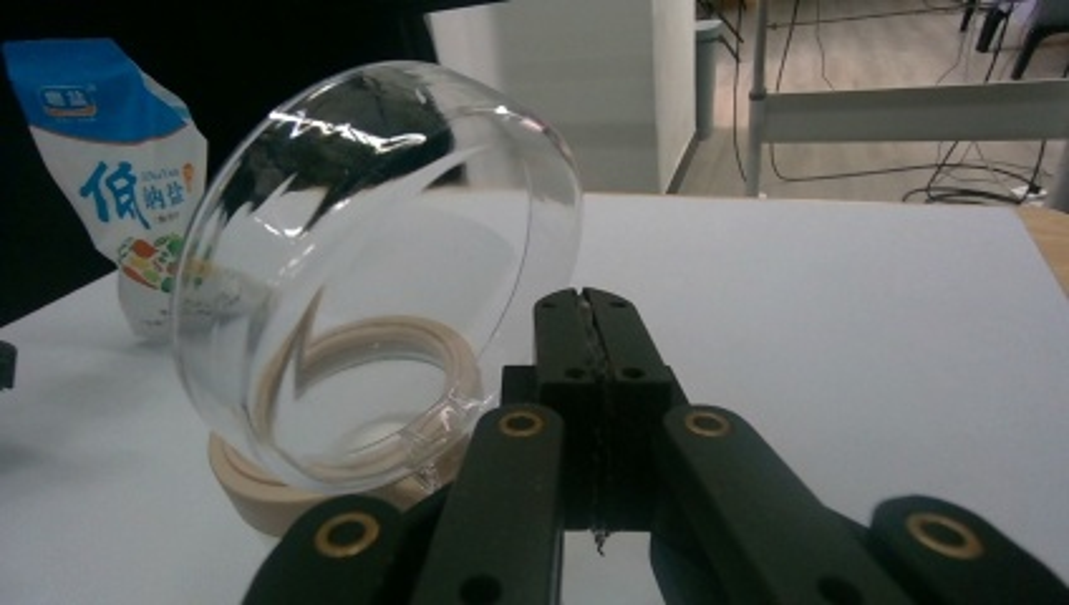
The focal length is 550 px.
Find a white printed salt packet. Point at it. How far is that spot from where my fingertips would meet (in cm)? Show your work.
Where the fingertips would meet: at (576, 334), depth ≈ 11.2 cm
White printed salt packet: at (119, 142), depth ≈ 32.7 cm
Ahead = object depth - fingertip depth = 32.7 - 11.2 = 21.5 cm
Right of the fingertips ≈ -25.8 cm
Down from the fingertips ≈ -10.3 cm
Straight-line distance = sqrt(ahead^2 + right^2 + down^2) = sqrt(21.5^2 + (-25.8)^2 + (-10.3)^2) = 35.1 cm
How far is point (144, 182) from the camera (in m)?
0.335
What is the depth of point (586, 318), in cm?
10.9
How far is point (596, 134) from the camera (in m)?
1.738
